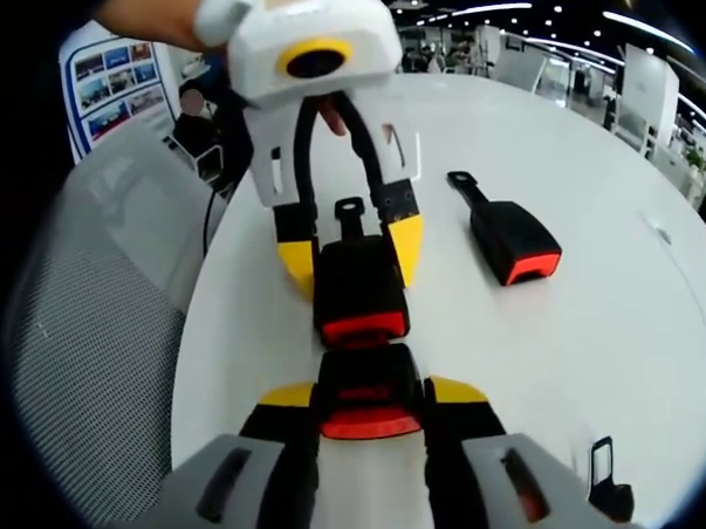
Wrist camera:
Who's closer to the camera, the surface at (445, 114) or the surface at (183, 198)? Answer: Out of the surface at (445, 114) and the surface at (183, 198), closest to the camera is the surface at (183, 198).
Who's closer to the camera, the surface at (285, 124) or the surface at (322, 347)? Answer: Out of the surface at (285, 124) and the surface at (322, 347), closest to the camera is the surface at (285, 124).
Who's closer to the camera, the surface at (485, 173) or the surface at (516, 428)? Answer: Out of the surface at (485, 173) and the surface at (516, 428), closest to the camera is the surface at (516, 428).
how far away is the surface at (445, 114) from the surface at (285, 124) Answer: Going straight from the surface at (285, 124) to the surface at (445, 114) covers 46.6 centimetres.
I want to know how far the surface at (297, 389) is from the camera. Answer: The distance from the camera to the surface at (297, 389) is 9.6 centimetres.
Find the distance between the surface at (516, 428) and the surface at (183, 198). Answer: The surface at (516, 428) and the surface at (183, 198) are 38.9 centimetres apart.
